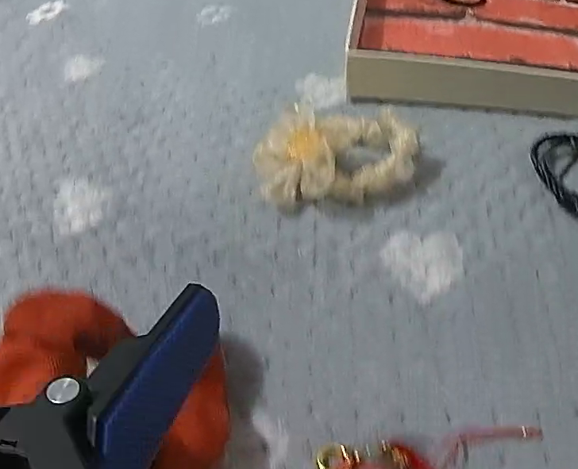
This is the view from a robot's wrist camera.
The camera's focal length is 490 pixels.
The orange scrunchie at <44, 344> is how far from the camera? Roughly 13.7 cm
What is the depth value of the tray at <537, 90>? Roughly 27.4 cm
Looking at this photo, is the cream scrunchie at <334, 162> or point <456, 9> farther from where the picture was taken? Point <456, 9>
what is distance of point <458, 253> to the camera Roughly 22.9 cm
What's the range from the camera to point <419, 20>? Roughly 37.7 cm
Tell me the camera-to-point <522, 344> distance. Roughly 19.3 cm
